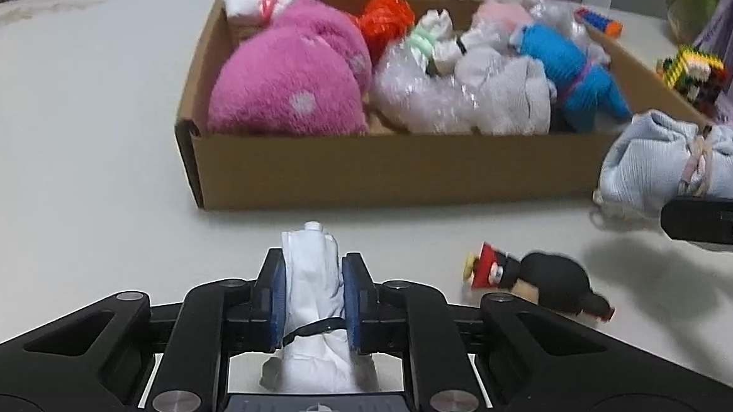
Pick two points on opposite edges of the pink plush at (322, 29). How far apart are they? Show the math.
Physical span ≈ 6.1 cm
Edge pixels: (289, 5), (372, 66)
Span in the image = √((372 − 289)² + (66 − 5)²) = 103 px
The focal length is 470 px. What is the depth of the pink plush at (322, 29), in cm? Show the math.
Distance from the camera = focal length × physical span ÷ span in the image = 470 × 6.1 ÷ 103 = 27.8 cm
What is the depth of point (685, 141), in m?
0.161
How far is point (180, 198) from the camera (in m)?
0.242
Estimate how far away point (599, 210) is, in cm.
24.1
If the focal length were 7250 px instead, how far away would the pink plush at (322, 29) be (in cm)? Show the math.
Distance from the camera = focal length × physical span ÷ span in the image = 7250 × 6.1 ÷ 103 = 429.4 cm
